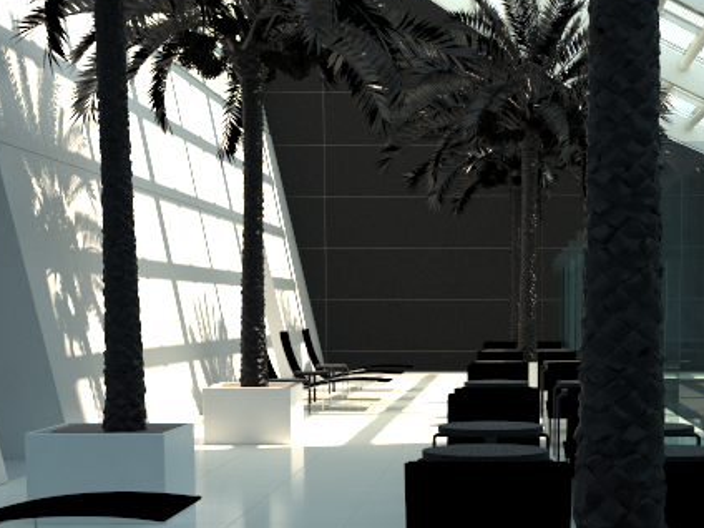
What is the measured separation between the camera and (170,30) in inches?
601

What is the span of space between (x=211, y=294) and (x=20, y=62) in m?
7.85

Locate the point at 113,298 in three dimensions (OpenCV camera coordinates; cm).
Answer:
(-175, 27, 1090)

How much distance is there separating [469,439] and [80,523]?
9.62 ft

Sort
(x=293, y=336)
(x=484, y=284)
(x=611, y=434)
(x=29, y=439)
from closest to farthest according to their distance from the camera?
(x=611, y=434)
(x=29, y=439)
(x=293, y=336)
(x=484, y=284)

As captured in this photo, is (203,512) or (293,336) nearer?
(203,512)

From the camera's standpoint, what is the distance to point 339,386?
2891 cm

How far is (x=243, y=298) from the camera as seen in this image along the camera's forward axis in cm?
1673

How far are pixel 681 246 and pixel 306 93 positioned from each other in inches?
1037

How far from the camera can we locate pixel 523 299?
77.9 feet

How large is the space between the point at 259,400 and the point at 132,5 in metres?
4.38

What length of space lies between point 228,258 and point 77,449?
15962 millimetres

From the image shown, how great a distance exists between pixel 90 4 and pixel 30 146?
1.65 m

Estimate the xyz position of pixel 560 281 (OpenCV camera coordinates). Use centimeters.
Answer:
(427, 36, 2971)

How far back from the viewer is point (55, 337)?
15.3 meters

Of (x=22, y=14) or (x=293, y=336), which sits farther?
(x=293, y=336)

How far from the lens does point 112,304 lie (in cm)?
1091

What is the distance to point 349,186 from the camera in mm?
35642

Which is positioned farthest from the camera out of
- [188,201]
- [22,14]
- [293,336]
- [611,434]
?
[293,336]

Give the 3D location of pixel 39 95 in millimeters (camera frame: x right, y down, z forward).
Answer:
(-3505, -1844, 17094)

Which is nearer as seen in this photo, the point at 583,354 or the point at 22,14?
the point at 583,354

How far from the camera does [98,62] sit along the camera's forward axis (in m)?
11.0

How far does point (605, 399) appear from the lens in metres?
4.83
